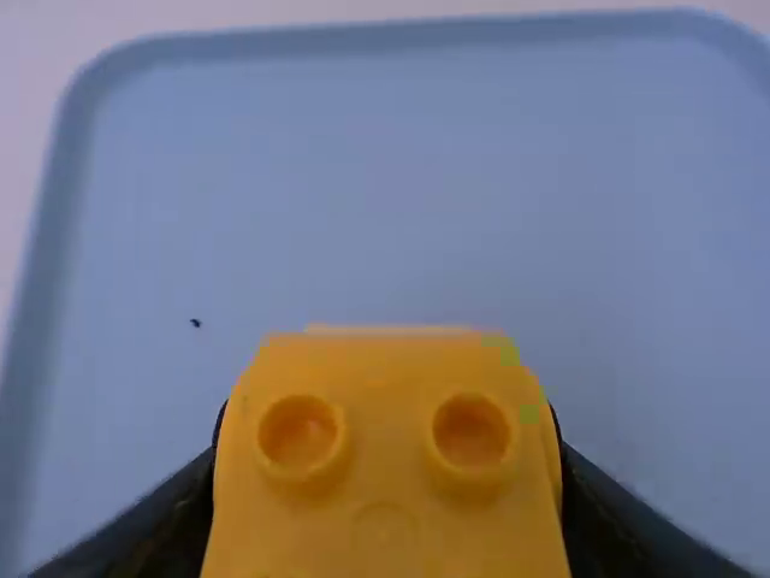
Is the yellow taxi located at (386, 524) less than 4.6 cm away from the gripper tips or not? Yes
